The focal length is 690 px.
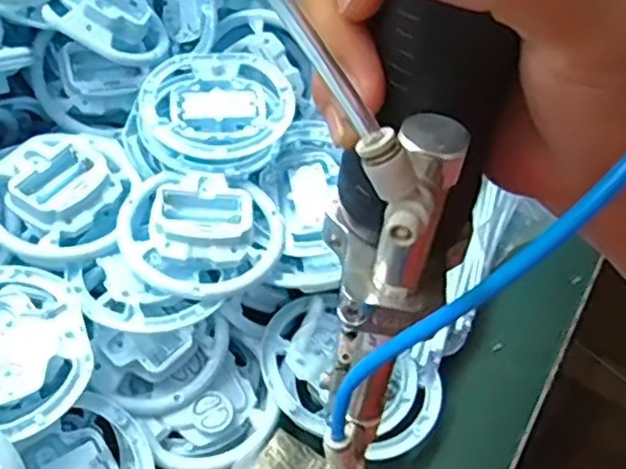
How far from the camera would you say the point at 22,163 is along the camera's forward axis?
432mm

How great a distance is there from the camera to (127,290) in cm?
41.1

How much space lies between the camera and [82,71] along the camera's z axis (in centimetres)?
50.4

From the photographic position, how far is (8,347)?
0.38m

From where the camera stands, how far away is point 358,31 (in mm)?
156

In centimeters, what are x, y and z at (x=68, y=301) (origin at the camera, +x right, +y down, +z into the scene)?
(-14.4, 4.0, 39.9)

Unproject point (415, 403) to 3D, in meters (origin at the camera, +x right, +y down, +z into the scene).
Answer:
(0.067, 0.112, 0.457)

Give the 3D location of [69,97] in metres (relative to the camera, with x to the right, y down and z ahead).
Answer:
(-0.181, -0.101, 0.504)

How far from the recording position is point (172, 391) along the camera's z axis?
1.418 feet

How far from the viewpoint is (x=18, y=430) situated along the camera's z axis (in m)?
0.35

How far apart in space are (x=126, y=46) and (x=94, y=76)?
0.106 feet

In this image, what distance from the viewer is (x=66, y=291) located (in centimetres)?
40.4

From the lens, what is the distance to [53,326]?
39.0 cm
